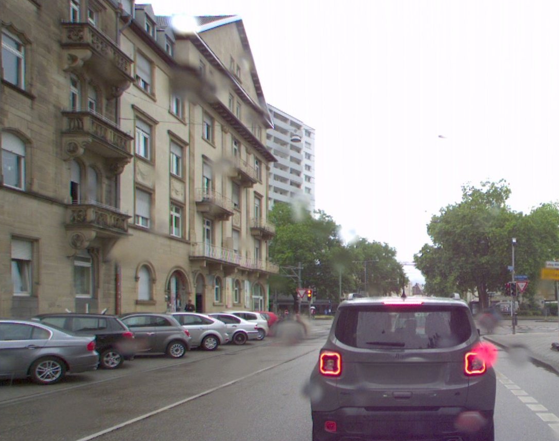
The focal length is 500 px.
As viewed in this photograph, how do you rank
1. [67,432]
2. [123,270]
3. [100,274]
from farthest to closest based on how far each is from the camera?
1. [123,270]
2. [100,274]
3. [67,432]

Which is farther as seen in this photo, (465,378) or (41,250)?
(41,250)

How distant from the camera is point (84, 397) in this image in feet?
35.1

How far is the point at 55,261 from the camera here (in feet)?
74.8

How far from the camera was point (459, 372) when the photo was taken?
411 cm

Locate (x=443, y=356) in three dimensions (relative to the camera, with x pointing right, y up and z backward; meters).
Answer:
(1.42, -1.17, -4.10)

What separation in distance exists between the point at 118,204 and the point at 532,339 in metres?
20.3

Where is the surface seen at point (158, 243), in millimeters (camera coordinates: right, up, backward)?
(-6047, -1449, -30196)

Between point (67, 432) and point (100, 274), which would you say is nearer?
point (67, 432)

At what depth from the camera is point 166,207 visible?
31.5 m

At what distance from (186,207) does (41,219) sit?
12029 millimetres

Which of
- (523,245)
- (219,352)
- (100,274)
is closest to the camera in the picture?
(219,352)

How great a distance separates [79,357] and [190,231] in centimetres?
2142

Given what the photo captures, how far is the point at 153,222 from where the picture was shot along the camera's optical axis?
98.7 feet

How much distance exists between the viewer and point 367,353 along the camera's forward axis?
4301mm

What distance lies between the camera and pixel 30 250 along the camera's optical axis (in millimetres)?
21953

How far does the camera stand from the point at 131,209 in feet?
92.8

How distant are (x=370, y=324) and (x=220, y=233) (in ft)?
113

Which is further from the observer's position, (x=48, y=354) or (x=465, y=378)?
(x=48, y=354)

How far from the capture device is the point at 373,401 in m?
4.19

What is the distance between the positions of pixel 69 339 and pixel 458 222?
2504 inches

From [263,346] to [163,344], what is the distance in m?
6.76

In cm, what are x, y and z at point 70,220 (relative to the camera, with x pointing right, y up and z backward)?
(-782, -24, -2358)
